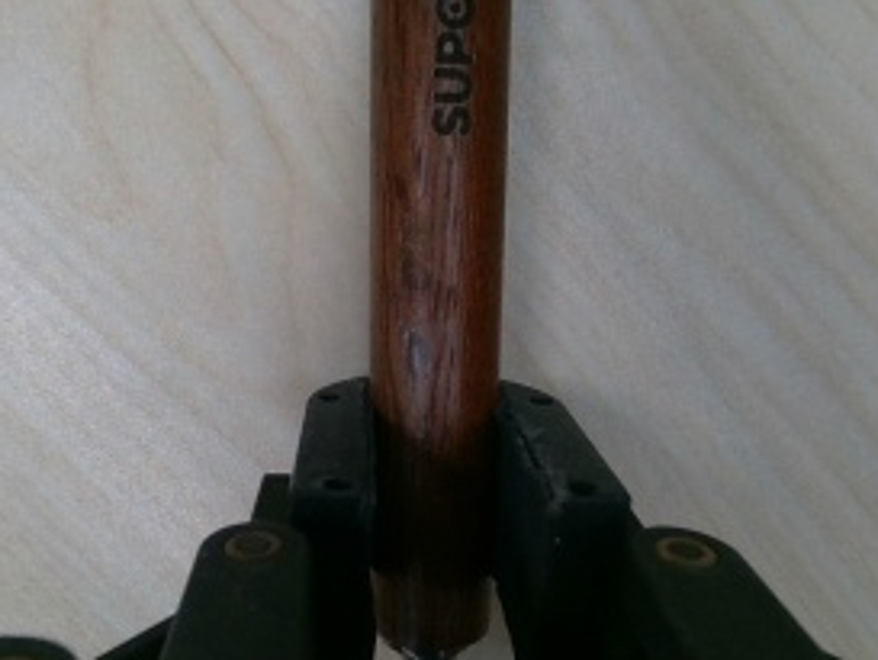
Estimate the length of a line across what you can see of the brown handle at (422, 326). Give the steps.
True size ~ 1.5 cm
Edges: (371, 326), (500, 326)
Size in the image = 500 - 371 = 129 px
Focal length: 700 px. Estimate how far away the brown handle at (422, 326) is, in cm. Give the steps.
Depth = focal length * true size / size in the image = 700 * 1.5 / 129 = 8.1 cm
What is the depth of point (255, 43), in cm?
10.2
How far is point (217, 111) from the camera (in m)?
0.103
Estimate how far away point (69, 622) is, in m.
0.115
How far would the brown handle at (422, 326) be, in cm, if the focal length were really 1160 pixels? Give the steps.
Depth = focal length * true size / size in the image = 1160 * 1.5 / 129 = 13.5 cm
